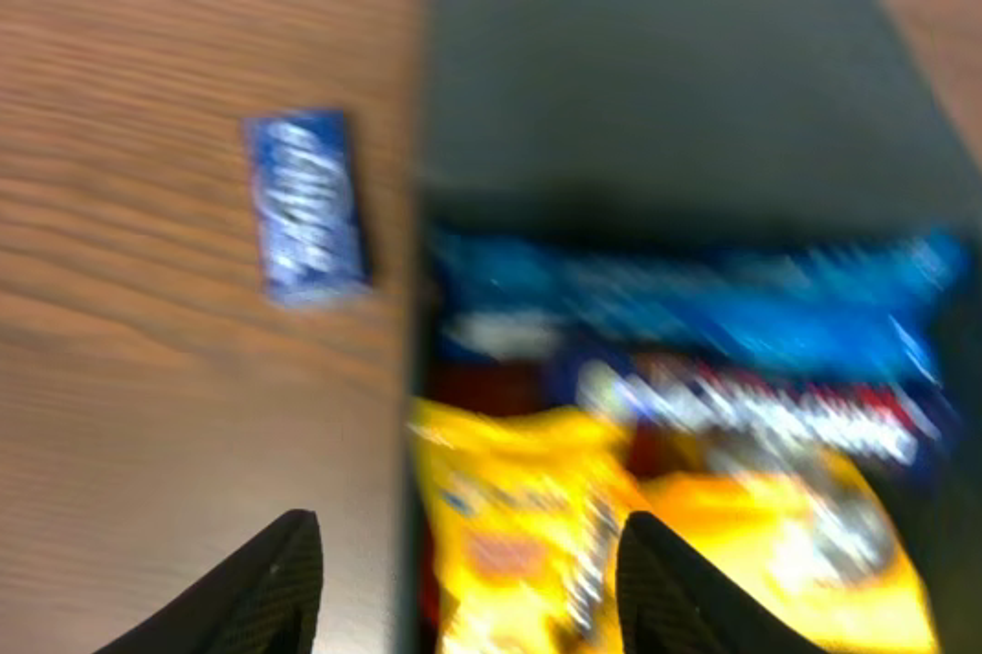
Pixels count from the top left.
Which image half, right or left, should the arm drop a lid in so it is on the other side from the small blue packet at (303, 191)?
A) left B) right
B)
Suppose the yellow packet at (527, 487) is pushed on its left side, camera view. Does it slide toward the small blue packet at (303, 191)?
A) yes B) no
B)
For a loop over y counting down from height-1 in top-left-origin pixel coordinates, which is reached first, the small blue packet at (303, 191) or the yellow packet at (527, 487)?
A) the yellow packet B) the small blue packet
A)
